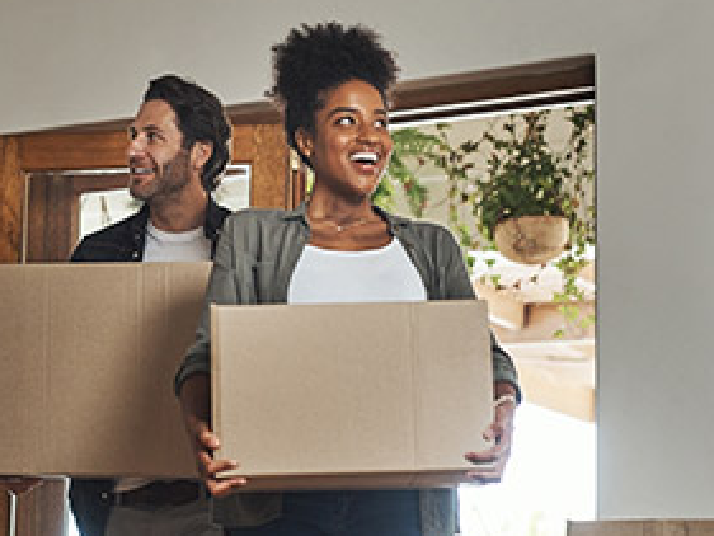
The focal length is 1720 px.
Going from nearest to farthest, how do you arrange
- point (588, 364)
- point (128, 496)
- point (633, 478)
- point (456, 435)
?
point (456, 435), point (128, 496), point (633, 478), point (588, 364)

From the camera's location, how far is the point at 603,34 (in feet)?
11.0

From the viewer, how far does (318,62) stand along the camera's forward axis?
2556 mm

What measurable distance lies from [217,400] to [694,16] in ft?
4.83

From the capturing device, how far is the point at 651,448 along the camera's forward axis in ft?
10.5

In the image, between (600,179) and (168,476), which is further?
(600,179)

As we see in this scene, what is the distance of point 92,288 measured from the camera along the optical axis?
2.58 metres

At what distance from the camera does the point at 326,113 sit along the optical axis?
252 centimetres

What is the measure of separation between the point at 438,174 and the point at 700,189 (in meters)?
2.15

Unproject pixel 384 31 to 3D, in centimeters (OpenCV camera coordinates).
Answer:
(6, -49, 358)

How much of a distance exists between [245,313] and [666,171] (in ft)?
4.08

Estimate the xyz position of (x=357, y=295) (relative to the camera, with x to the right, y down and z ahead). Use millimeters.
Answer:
(0, 40, 2443)

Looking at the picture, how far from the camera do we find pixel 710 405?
3.17 meters

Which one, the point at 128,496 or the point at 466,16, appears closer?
the point at 128,496

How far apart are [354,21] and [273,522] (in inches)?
61.5

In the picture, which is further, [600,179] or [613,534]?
[600,179]

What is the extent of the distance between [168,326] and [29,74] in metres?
1.56

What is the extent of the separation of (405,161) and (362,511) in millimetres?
3070

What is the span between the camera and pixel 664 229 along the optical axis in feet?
10.7

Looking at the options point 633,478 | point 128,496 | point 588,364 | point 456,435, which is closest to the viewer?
point 456,435

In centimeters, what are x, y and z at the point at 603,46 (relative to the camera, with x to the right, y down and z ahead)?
(48, -43, 336)

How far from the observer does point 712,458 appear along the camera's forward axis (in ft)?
10.3

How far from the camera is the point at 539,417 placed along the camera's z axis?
7449 millimetres
